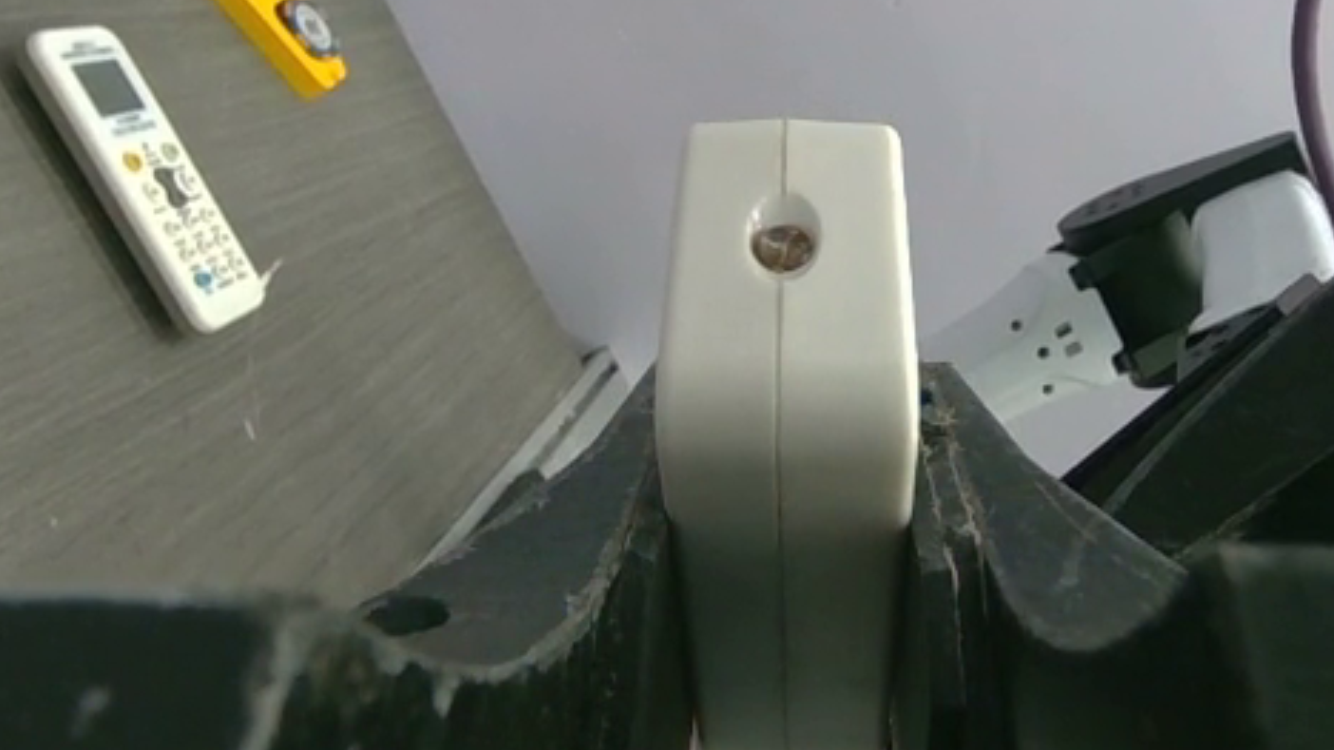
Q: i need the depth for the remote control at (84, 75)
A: 47.6 cm
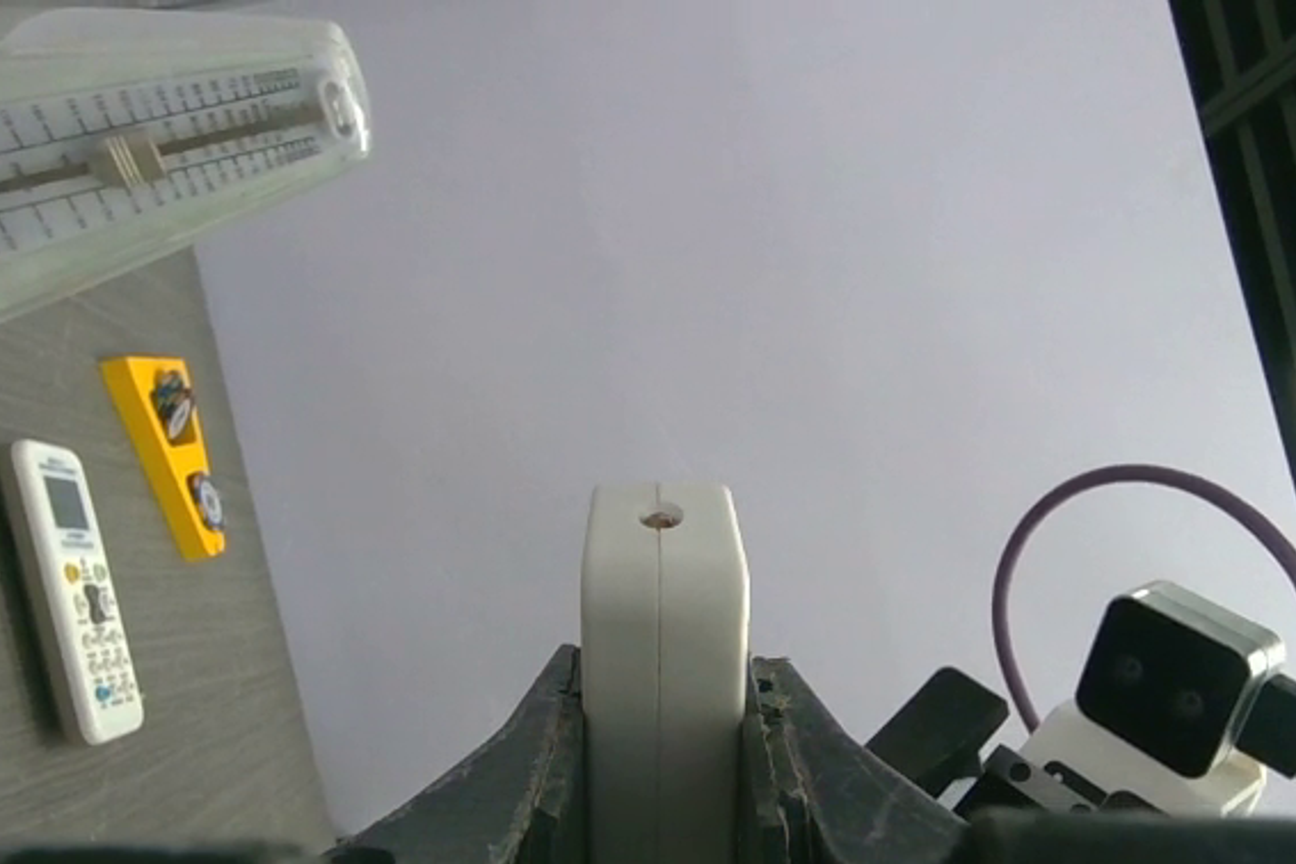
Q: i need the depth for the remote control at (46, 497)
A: 41.3 cm
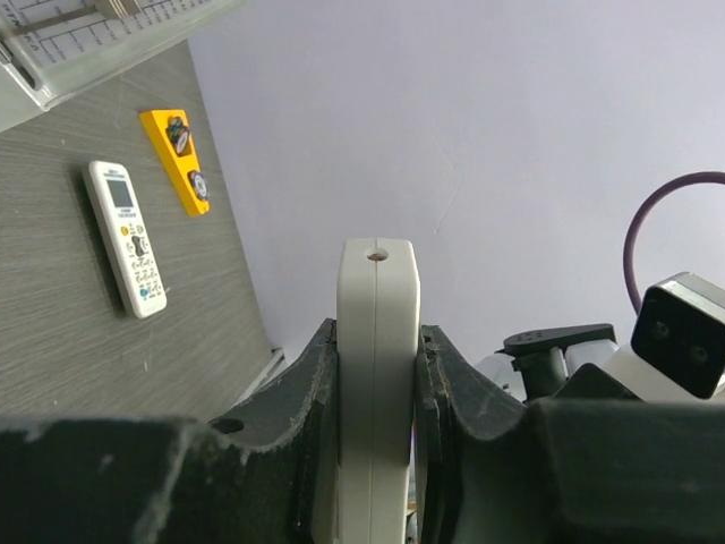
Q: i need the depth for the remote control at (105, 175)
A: 39.4 cm
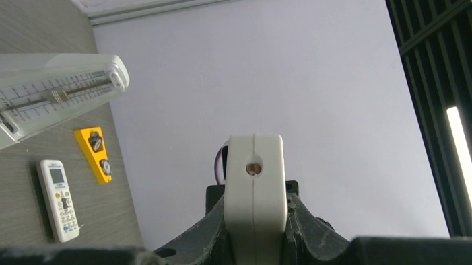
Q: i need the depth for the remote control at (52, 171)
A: 45.1 cm
